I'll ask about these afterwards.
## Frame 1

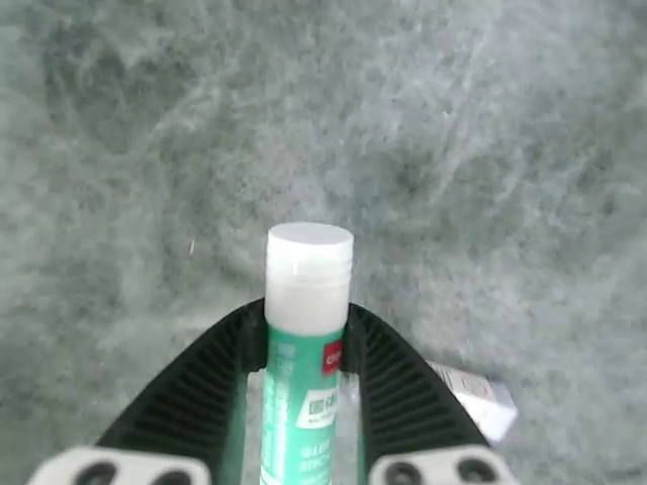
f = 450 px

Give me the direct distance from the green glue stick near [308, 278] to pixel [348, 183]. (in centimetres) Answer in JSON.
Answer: {"value_cm": 4.1}
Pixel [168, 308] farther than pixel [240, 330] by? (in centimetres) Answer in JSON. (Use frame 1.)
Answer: {"value_cm": 4.5}
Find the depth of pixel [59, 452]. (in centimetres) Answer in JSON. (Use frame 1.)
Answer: {"value_cm": 19.7}
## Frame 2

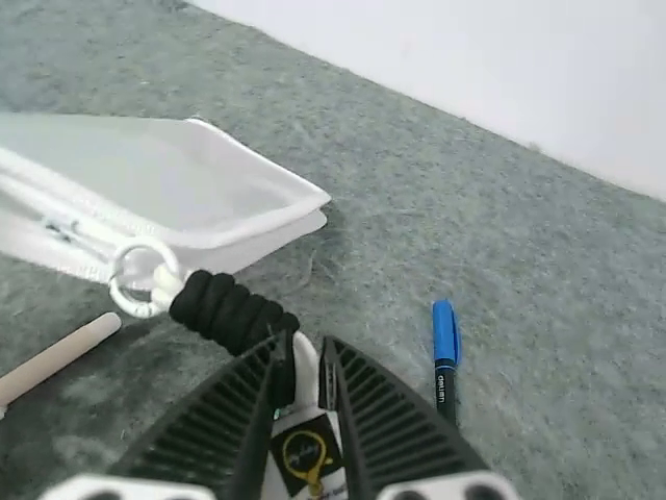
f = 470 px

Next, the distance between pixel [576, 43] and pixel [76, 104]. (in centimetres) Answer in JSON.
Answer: {"value_cm": 44.4}
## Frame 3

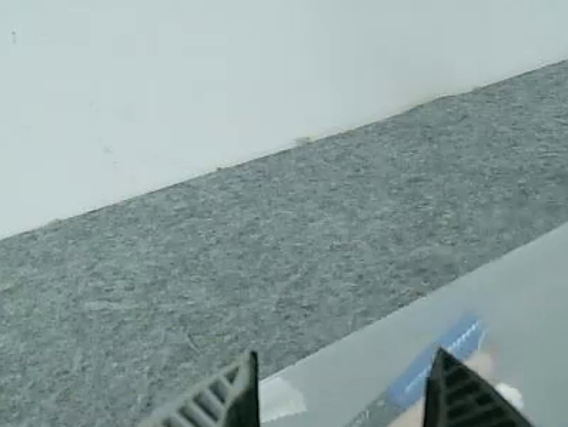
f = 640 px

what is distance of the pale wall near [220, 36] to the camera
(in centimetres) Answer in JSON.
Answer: {"value_cm": 46.1}
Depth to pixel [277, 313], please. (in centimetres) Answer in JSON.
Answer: {"value_cm": 35.4}
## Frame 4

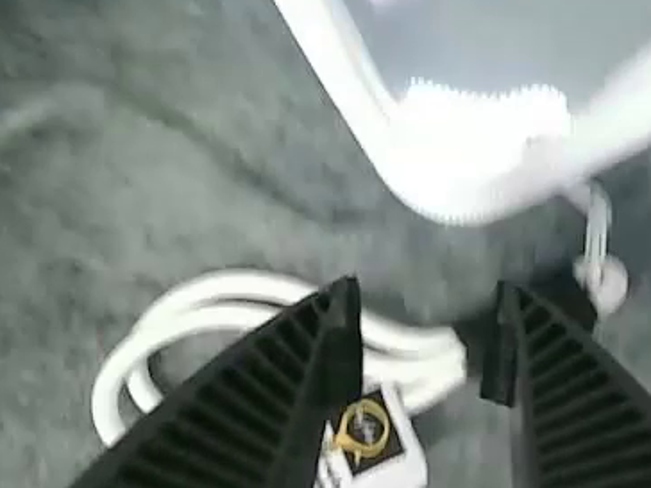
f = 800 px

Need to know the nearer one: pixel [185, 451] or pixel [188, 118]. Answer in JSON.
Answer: {"value": "pixel [185, 451]"}
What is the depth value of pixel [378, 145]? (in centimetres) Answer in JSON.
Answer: {"value_cm": 20.0}
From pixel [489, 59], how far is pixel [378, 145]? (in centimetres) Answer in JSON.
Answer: {"value_cm": 3.5}
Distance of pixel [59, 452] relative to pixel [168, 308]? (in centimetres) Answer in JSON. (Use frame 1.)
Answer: {"value_cm": 9.5}
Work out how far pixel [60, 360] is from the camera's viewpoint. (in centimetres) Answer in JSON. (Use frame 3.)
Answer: {"value_cm": 35.5}
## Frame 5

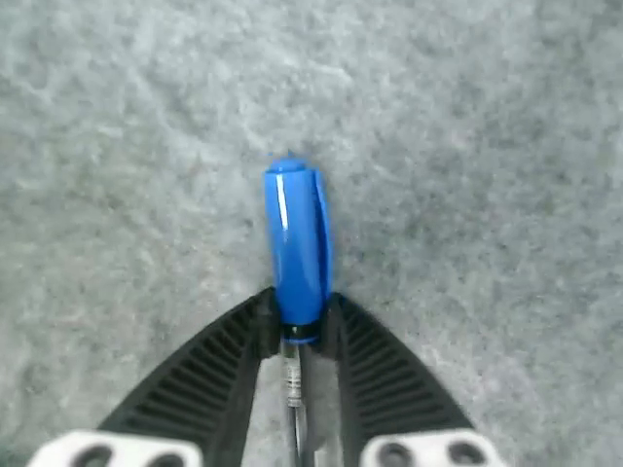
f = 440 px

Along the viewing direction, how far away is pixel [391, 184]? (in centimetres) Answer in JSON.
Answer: {"value_cm": 11.9}
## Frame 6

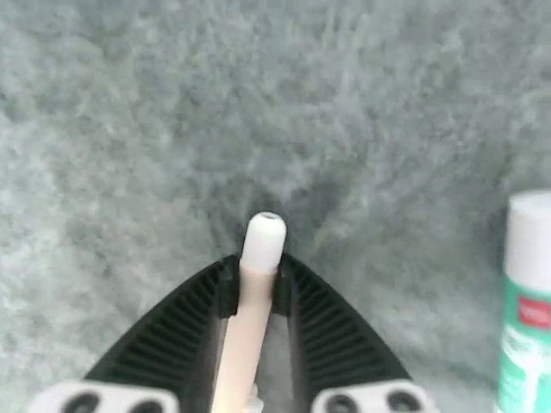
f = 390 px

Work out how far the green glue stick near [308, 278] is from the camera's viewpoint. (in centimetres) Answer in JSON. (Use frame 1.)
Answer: {"value_cm": 11.4}
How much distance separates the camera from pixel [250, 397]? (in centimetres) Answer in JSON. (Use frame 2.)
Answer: {"value_cm": 10.4}
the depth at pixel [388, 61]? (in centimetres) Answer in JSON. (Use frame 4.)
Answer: {"value_cm": 20.0}
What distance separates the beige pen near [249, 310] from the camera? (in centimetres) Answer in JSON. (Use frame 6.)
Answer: {"value_cm": 12.3}
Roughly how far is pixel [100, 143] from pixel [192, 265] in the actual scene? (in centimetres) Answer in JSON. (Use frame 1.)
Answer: {"value_cm": 4.7}
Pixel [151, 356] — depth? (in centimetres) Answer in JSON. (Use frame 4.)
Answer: {"value_cm": 21.5}
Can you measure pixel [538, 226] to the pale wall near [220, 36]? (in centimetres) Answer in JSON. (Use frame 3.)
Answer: {"value_cm": 24.9}
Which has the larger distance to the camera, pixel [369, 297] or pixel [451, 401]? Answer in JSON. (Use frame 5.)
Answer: {"value": "pixel [369, 297]"}
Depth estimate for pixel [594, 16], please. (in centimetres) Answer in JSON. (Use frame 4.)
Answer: {"value_cm": 18.9}
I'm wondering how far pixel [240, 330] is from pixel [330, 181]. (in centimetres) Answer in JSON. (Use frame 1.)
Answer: {"value_cm": 5.4}
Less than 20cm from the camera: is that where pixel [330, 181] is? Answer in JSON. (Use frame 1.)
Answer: {"value": true}
